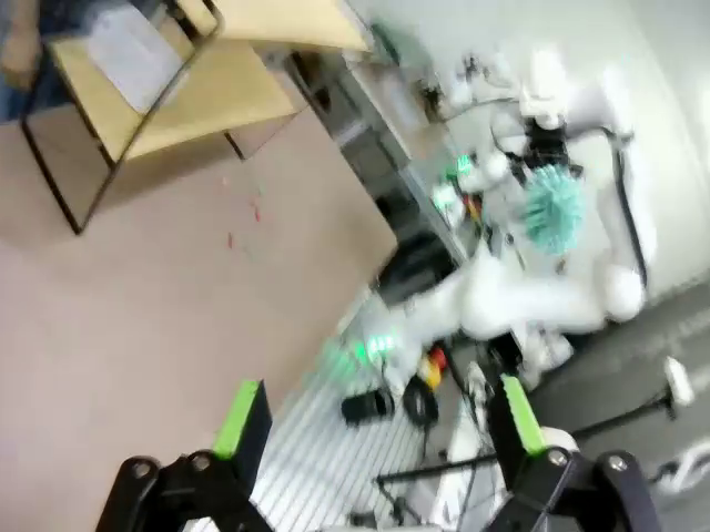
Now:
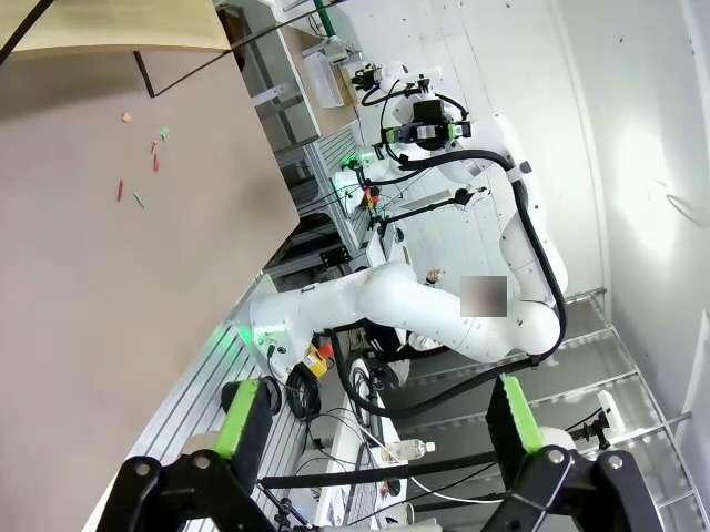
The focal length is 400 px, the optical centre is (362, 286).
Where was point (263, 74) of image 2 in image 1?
[353, 109]
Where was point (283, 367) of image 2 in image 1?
[398, 380]
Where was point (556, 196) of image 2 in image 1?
[656, 177]
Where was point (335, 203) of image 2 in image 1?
[438, 219]
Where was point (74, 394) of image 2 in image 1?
[206, 404]
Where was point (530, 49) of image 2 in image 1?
[597, 32]
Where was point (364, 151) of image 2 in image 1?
[462, 163]
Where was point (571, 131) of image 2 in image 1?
[656, 107]
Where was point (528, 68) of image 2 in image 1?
[600, 51]
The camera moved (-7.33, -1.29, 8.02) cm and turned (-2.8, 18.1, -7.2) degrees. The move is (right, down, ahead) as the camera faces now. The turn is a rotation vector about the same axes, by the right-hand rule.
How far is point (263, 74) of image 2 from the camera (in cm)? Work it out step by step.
In image 1: (353, 109)
Lens distortion: too large to triangulate
Estimated depth ≈ 347.4 cm
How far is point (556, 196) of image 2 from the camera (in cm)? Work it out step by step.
In image 1: (656, 177)
Lens distortion: too large to triangulate
Estimated depth ≈ 351.7 cm
